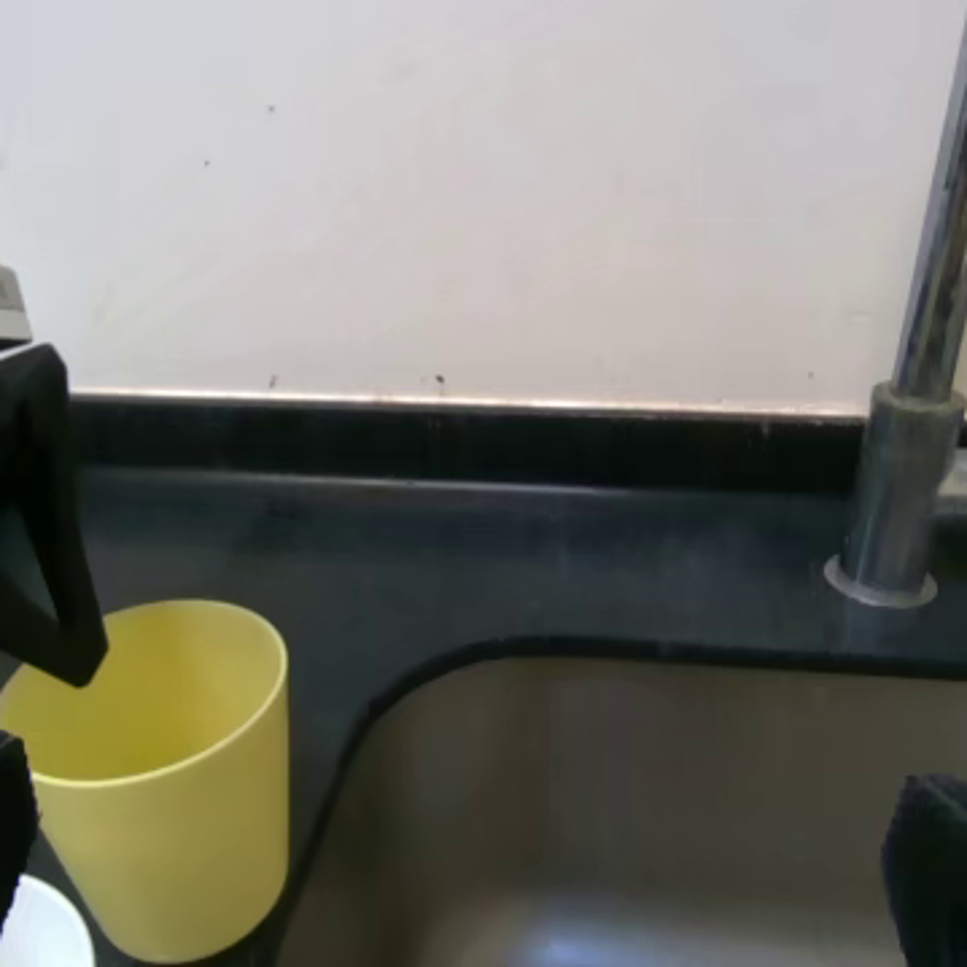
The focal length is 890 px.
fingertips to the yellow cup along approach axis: 13.5 cm
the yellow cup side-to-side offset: Left: 10.0 cm
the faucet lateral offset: Right: 19.6 cm
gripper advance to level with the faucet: 26.9 cm
